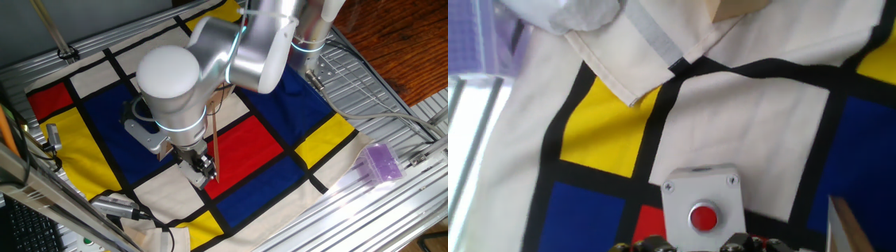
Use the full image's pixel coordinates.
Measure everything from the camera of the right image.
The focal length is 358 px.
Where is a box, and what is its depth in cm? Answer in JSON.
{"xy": [702, 208], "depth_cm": 32.0}
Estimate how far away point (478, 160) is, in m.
0.415
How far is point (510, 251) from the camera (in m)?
0.421
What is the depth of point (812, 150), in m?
0.406
